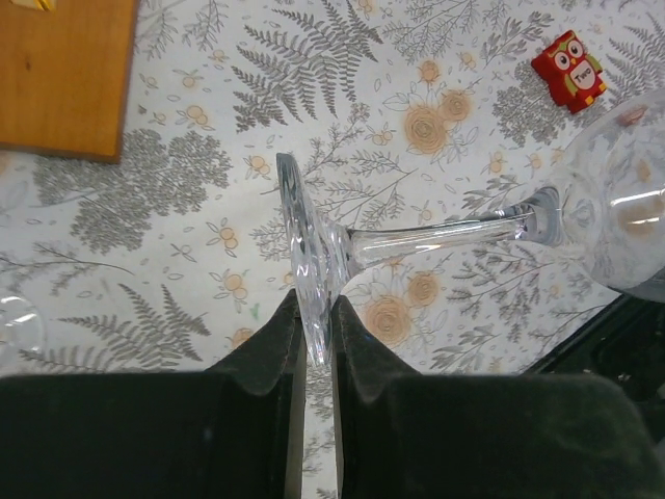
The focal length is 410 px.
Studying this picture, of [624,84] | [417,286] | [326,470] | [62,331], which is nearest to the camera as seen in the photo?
[62,331]

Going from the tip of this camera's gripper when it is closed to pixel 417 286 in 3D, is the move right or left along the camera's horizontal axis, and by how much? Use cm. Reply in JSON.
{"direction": "right", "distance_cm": 8.0}

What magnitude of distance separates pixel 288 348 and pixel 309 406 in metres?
0.238

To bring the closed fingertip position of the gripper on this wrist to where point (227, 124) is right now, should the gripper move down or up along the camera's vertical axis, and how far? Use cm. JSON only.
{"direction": "up", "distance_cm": 11.7}

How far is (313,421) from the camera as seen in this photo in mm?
309

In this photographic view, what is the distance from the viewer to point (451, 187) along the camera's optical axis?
36.3 cm

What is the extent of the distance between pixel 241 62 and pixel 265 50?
2.3 cm

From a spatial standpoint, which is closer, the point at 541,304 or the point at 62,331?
the point at 62,331

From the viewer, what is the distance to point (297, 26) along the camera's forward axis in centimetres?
33.8

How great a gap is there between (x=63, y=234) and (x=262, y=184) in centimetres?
14.2

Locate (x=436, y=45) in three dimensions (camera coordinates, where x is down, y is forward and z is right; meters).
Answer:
(-0.192, 0.374, 0.104)

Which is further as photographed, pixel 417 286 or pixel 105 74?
pixel 417 286

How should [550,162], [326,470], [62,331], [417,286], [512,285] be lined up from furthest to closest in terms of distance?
[550,162] > [512,285] > [417,286] > [326,470] > [62,331]

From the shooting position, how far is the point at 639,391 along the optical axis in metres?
0.396

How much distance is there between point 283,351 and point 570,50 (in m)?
0.451

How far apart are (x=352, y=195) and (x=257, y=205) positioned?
79mm

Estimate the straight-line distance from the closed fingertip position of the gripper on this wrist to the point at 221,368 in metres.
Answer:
0.071

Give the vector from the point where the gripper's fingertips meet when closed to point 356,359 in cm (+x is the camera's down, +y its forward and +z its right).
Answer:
(0.4, -6.4, 0.8)

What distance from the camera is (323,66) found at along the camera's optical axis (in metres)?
0.340

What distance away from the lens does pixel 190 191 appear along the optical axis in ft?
0.989

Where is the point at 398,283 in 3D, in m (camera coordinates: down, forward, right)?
(0.025, 0.340, 0.062)

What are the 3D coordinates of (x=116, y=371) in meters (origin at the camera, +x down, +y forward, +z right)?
(0.081, 0.277, -0.142)

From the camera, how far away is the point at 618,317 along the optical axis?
398 mm

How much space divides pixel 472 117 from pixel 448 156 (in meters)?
0.048

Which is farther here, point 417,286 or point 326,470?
point 417,286

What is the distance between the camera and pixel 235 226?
0.308m

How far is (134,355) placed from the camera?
0.920ft
